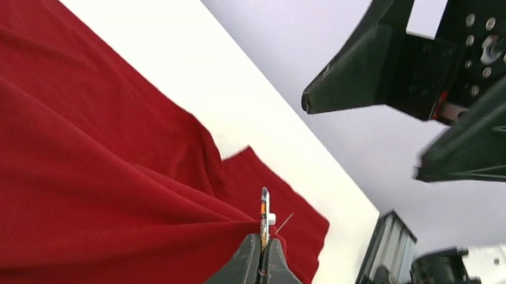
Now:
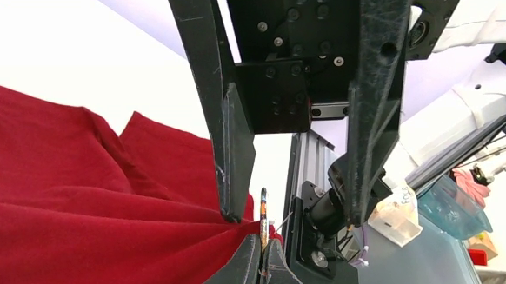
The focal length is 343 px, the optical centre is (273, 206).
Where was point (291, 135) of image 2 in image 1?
[378, 215]
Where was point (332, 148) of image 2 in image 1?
[415, 240]
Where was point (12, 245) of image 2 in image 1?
[116, 228]
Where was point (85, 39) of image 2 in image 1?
[227, 79]
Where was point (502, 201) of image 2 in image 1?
out of view
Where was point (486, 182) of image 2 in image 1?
out of view
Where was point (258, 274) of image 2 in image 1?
on the gripper
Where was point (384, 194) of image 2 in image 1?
out of view
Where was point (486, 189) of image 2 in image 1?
out of view
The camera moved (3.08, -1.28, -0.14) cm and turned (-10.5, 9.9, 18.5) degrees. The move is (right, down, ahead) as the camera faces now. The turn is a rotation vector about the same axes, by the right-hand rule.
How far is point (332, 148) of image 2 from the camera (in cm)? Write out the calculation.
In image 1: (415, 240)
Lens distortion: small
Without the rotation = (415, 240) rotated by (10.5, -9.9, -18.5) degrees = (345, 142)
Disparity in x = 345 − 332 = 13 px
Pixels from centre = 345 − 273 = 72 px
Depth = (focal length × move right − pixels from centre × move ahead) ÷ disparity = (343 × 3.08 − 72 × (-0.14)) ÷ 13 = (1056.44 − (-10.08)) ÷ 13 = 1066.52 ÷ 13 = 82.0 cm
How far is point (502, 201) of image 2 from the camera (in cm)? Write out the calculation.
In image 1: out of view, so can't triangulate
Estimated depth ≈ 181.8 cm
